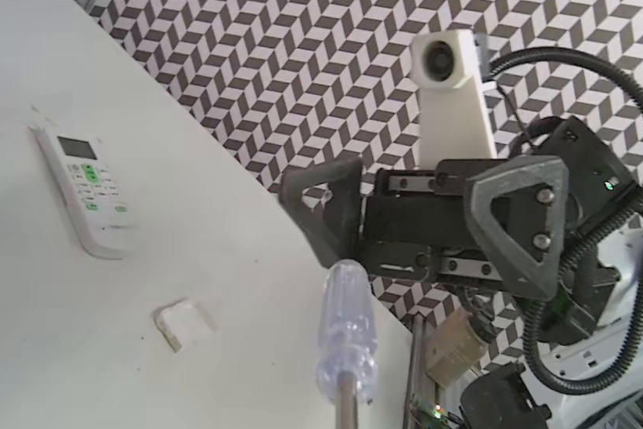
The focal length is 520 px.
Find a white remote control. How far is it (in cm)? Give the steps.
Location: (102, 216)
Edge pixels: (67, 136), (119, 258)
Size in the image = √((119 - 67)² + (258 - 136)²) = 133 px
True size ≈ 13.5 cm
Distance = focal length · true size / size in the image = 520 · 13.5 / 133 = 52.8 cm
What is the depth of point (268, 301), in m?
0.602
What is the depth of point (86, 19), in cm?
77.3
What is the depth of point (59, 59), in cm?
65.1
